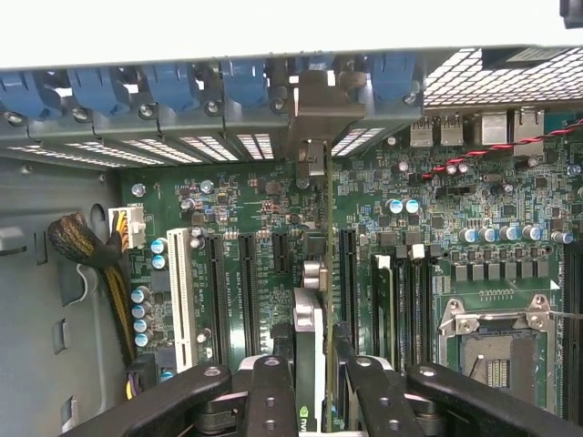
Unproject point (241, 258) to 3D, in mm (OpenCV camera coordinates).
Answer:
(-30, 21, 219)

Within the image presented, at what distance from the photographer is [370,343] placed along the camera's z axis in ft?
0.741

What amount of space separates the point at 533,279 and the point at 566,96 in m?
0.112

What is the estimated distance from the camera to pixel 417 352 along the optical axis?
0.744 feet

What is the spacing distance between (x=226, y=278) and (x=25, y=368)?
4.22 inches

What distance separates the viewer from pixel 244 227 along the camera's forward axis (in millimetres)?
221

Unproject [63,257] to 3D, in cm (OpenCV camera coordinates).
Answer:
(-10.8, 1.6, 16.9)

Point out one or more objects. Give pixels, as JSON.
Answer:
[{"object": "gpu", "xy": [309, 338]}]

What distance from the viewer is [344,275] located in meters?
0.221

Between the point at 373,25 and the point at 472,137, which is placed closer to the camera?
the point at 373,25

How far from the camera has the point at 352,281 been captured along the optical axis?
0.221 metres

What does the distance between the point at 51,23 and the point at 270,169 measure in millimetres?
156

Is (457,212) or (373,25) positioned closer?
(373,25)

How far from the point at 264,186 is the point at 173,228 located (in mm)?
62

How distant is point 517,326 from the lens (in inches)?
8.94

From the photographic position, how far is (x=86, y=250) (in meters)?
0.154

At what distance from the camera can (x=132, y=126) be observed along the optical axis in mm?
109

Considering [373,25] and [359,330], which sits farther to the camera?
[359,330]
